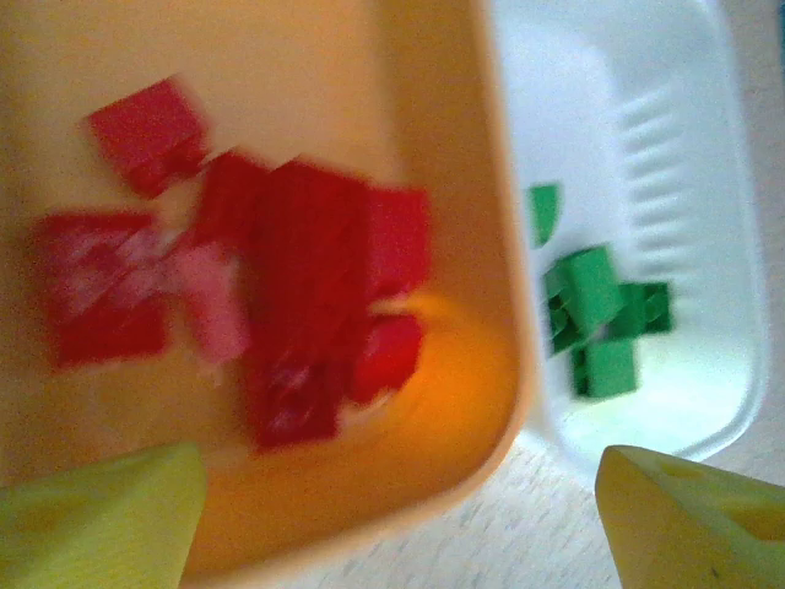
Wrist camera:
**Picture this frame reflected across its vertical center line. On which side of the red lego at pixel column 151, row 134, right or left, does the green lego at pixel column 604, row 365 land?**
left

**Which would survive longer if the image were gradually cropped from the right: the red lego at pixel column 151, row 134 or the green lego at pixel column 604, row 365?**
the red lego

**In 'the green lego at pixel column 604, row 365 is ___ the camera than the red lego at pixel column 151, row 134', which phrase, closer to or farther from, would make the sentence right?**
farther from

